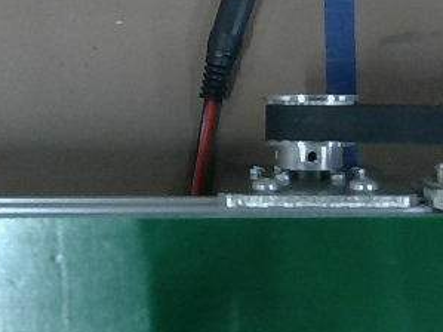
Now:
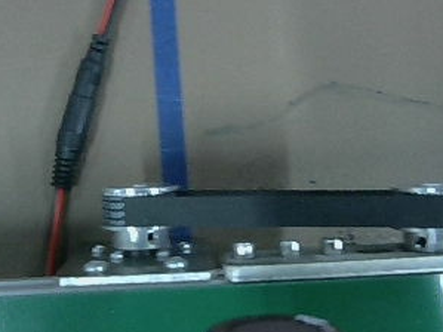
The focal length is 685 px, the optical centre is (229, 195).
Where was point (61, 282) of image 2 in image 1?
[221, 200]
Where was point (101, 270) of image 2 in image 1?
[271, 189]
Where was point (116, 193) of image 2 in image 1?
[283, 100]
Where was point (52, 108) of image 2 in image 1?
[203, 8]
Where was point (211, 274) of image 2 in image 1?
[409, 200]
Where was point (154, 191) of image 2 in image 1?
[330, 100]
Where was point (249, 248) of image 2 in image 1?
out of view
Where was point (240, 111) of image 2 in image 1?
[424, 15]
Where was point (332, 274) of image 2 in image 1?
out of view
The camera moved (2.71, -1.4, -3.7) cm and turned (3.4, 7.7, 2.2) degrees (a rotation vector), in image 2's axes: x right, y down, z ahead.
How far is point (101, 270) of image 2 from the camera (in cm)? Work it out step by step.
In image 1: (271, 189)
Lens distortion: small
Without the rotation = (271, 189) rotated by (-3.4, -7.7, -2.2) degrees = (179, 230)
Parallax in x = 179 - 101 = 78 px
Pixels from centre = 179 - 229 = -50 px
Depth = (focal length * move right - pixels from centre * move ahead) / parallax = (685 * 2.71 - (-50) * (-3.7)) / 78 = (1856.35 - 185) / 78 = 1671.35 / 78 = 21.4 cm
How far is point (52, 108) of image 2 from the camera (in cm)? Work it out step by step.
In image 1: (203, 8)
Lens distortion: small
Without the rotation = (203, 8) rotated by (-3.4, -7.7, -2.2) degrees = (104, 52)
Parallax in y = 52 - 108 = -56 px
Pixels from centre = 52 - 195 = -143 px
Depth = (focal length * move down - pixels from centre * move ahead) / parallax = (685 * (-1.4) - (-143) * (-3.7)) / (-56) = (-959 - 529.1) / (-56) = -1488.1 / (-56) = 26.6 cm
